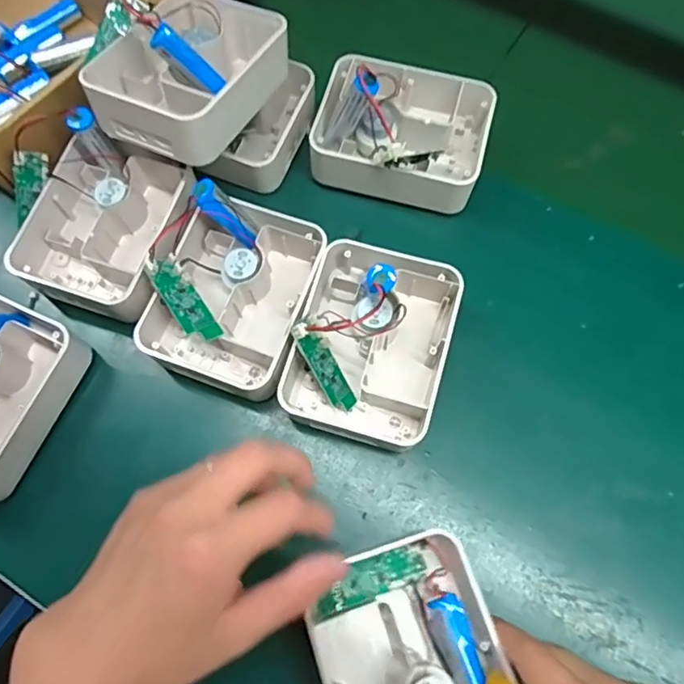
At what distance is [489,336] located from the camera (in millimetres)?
417

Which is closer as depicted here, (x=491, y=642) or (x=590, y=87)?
(x=491, y=642)

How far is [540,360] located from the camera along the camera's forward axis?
0.409 metres

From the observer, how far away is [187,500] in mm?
251

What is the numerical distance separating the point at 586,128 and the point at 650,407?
9.57 inches

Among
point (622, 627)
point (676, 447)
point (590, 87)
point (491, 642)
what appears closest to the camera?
point (491, 642)

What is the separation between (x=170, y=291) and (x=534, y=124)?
1.089 feet

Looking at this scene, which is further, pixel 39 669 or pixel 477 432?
pixel 477 432

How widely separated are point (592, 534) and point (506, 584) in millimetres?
65

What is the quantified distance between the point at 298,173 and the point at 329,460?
0.233m

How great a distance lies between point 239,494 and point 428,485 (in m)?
0.163

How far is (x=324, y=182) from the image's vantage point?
17.34 inches

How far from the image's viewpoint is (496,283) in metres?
0.430

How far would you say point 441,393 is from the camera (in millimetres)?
403

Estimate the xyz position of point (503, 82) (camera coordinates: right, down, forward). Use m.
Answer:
(0.141, -0.225, 0.497)

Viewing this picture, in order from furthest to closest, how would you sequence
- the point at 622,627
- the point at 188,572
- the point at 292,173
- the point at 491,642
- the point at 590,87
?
the point at 590,87
the point at 292,173
the point at 622,627
the point at 491,642
the point at 188,572

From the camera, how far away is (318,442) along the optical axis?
390 mm

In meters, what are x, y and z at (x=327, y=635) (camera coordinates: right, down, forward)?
(-0.009, 0.180, 0.338)

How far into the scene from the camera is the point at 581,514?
371 mm

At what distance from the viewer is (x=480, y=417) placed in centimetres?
39.7

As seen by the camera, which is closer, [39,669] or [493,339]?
[39,669]

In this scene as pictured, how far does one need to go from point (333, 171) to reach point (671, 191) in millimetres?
273

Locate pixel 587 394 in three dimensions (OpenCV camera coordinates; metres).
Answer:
(0.172, 0.038, 0.397)
